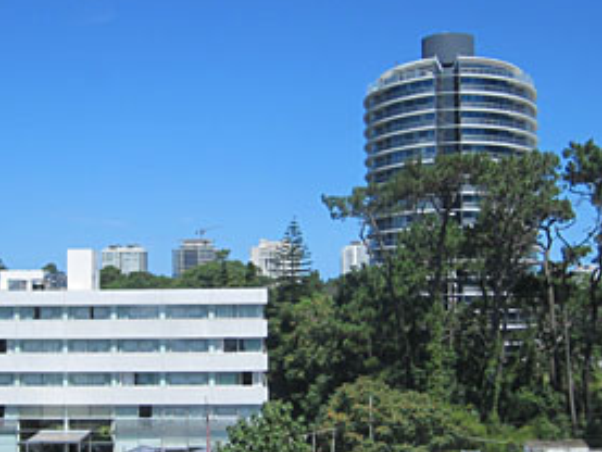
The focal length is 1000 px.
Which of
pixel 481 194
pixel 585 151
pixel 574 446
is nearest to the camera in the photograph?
pixel 574 446

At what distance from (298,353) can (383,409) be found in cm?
1724

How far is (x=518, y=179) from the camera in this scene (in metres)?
50.4

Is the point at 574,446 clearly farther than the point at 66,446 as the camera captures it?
No

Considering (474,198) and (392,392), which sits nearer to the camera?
(392,392)

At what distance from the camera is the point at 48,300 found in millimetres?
54723

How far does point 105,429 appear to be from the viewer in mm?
53927

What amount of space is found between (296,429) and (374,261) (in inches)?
1460

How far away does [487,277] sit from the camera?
56.6 metres

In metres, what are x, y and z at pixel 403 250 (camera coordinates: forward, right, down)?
(58.83, 5.88, 1.50)

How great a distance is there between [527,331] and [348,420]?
569 inches

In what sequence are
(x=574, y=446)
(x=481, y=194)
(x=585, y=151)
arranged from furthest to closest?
(x=481, y=194), (x=585, y=151), (x=574, y=446)

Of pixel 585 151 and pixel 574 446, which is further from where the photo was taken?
pixel 585 151

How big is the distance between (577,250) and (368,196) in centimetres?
1162

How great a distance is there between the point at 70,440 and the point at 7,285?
1153 centimetres

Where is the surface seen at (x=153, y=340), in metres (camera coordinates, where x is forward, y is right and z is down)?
(54.80, -8.24, 6.38)

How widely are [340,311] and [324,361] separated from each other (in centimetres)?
340

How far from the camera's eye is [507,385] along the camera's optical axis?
53005mm

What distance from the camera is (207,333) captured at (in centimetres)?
5482

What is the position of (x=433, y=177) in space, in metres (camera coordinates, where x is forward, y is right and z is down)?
(52.37, 6.75, -2.47)

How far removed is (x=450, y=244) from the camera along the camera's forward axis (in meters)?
57.5

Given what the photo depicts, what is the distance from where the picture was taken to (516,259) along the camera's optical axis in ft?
174

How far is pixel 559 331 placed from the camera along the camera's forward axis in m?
56.3
